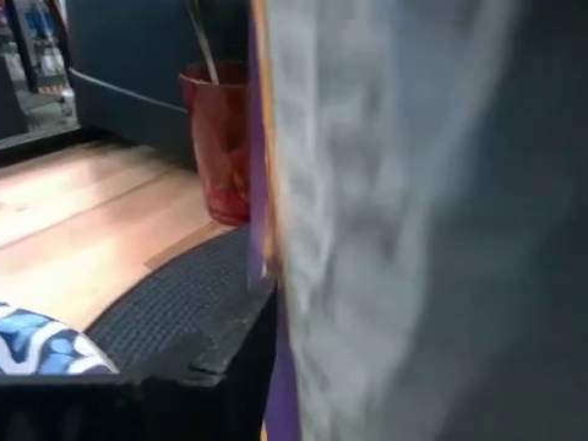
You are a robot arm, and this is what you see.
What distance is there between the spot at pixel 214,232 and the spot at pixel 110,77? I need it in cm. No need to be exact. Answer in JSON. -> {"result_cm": 20}
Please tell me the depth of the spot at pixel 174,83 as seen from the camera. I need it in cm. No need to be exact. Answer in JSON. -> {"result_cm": 36}
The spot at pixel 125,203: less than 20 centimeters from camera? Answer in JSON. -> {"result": false}
